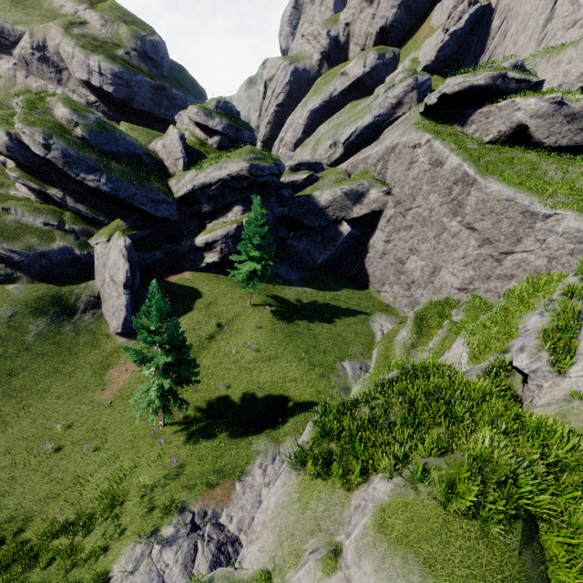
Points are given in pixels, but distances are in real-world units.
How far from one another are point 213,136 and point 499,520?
40.6m

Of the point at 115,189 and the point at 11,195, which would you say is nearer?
the point at 115,189

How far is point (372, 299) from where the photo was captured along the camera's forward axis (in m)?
35.4

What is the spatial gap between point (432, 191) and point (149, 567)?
1287 inches

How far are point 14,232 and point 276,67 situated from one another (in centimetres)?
5628

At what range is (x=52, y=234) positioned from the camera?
94.3 feet

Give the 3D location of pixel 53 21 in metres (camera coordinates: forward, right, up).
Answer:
(43.69, -35.70, 40.48)

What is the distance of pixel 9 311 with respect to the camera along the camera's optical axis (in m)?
25.0

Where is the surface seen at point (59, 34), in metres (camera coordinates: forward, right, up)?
(43.25, -34.40, 38.18)

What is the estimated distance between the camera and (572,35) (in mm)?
35844

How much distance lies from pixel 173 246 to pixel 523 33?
55.0 meters

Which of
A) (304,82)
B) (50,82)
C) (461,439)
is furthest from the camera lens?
(304,82)

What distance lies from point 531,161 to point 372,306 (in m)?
19.4

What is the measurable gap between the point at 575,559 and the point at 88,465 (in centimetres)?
2244

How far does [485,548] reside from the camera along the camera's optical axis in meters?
6.61

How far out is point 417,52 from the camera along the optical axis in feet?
166

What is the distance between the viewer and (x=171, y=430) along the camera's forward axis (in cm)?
1900

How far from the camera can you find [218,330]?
27391mm

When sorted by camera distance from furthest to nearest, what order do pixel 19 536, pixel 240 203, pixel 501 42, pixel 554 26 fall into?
pixel 501 42 → pixel 554 26 → pixel 240 203 → pixel 19 536

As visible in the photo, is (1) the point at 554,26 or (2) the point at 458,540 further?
(1) the point at 554,26

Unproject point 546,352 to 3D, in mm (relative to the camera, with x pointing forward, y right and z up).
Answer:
(10742, 9383, -2232)

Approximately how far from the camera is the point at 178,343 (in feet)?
53.5

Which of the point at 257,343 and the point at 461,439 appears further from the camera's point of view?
the point at 257,343
